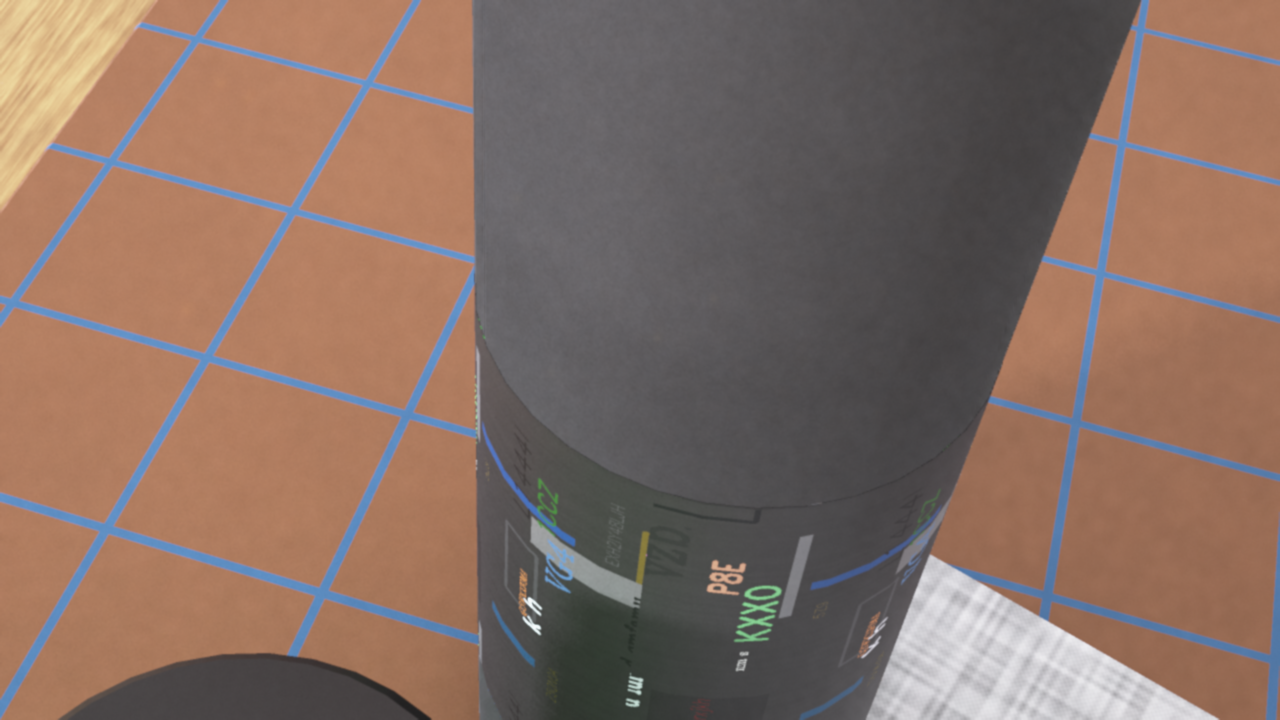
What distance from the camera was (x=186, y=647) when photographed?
1.330ft

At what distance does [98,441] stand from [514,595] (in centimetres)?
17.5

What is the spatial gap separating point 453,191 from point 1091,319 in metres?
0.189

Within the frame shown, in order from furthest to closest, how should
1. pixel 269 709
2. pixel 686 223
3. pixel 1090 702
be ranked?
pixel 1090 702
pixel 269 709
pixel 686 223

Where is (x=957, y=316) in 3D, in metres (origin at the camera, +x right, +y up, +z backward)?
(0.043, 0.006, -0.230)

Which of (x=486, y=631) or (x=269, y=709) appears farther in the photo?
(x=486, y=631)

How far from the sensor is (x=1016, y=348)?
481 mm

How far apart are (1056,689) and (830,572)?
0.163 m

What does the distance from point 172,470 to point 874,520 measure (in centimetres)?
23.0

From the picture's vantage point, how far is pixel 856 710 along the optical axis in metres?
0.338

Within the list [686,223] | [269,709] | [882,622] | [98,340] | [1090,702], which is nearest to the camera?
[686,223]

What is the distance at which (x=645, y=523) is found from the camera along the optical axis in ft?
0.863

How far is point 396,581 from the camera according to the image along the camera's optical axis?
421 mm

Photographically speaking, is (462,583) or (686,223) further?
(462,583)

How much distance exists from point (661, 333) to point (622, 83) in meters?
0.041

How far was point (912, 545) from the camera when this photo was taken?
0.942 ft

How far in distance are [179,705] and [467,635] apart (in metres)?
0.170

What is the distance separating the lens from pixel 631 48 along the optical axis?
7.71 inches

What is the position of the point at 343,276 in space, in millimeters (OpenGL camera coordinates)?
(-83, 23, -480)

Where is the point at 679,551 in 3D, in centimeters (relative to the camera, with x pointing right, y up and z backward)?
(0.6, -3.0, -26.6)

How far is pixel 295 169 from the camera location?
50.4cm

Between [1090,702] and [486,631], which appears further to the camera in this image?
[1090,702]

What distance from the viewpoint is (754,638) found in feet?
0.940
